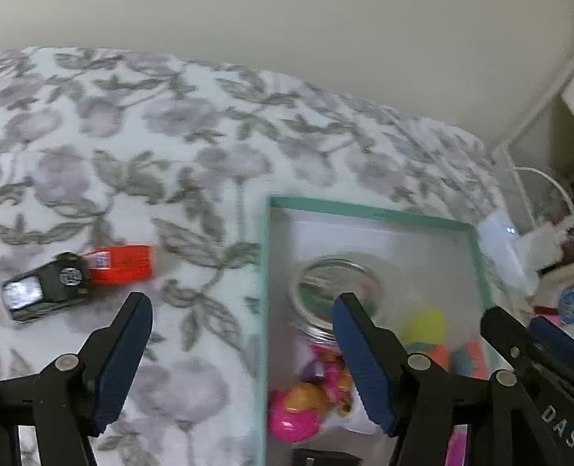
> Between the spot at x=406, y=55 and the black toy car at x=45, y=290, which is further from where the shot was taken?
The spot at x=406, y=55
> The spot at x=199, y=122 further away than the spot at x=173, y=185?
Yes
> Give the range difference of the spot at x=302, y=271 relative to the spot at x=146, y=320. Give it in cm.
12.8 centimeters
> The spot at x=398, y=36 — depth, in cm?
34.5 centimeters
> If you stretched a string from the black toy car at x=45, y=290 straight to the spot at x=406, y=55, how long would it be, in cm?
46.3 centimeters
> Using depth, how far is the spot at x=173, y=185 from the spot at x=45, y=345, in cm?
16.3 centimeters
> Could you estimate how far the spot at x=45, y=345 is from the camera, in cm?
17.1 centimeters
